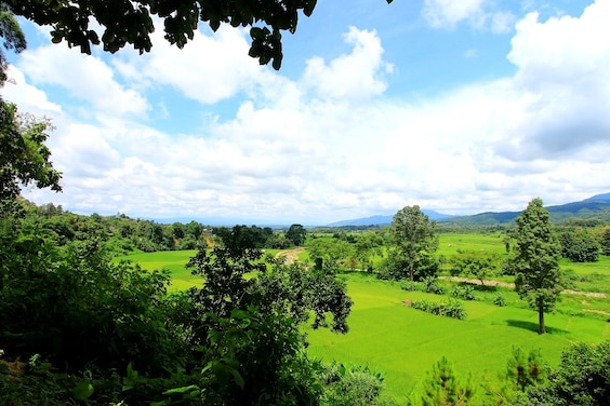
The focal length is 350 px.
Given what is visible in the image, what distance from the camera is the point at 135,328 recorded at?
357 centimetres

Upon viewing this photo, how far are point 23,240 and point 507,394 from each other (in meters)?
16.3

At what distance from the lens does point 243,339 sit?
2.59 m

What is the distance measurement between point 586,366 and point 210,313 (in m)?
13.6

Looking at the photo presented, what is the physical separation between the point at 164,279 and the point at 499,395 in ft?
46.8

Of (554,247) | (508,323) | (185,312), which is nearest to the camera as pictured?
(185,312)

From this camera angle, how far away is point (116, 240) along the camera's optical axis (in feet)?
39.2

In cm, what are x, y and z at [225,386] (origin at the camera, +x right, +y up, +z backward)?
(-52, -119, -227)

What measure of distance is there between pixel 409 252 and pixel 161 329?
6773 cm

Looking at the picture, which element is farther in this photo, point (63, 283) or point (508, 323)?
point (508, 323)

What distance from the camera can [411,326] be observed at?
37.8m

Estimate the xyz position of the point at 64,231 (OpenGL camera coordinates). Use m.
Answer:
(-14.21, -1.71, -20.66)

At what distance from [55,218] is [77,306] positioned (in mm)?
33847

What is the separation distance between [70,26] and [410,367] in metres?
29.4

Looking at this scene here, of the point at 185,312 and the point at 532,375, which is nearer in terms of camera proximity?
the point at 185,312

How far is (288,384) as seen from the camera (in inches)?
103

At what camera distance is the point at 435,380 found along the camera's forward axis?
45.3 ft

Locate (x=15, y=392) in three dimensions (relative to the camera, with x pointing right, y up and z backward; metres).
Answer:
(-1.95, -1.28, -2.35)

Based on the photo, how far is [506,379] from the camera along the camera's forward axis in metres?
15.1

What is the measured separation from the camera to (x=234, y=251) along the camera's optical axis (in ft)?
36.4

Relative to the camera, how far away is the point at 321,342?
32.4m

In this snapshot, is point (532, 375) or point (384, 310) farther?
point (384, 310)

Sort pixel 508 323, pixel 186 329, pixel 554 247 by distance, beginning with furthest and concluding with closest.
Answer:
pixel 508 323 → pixel 554 247 → pixel 186 329
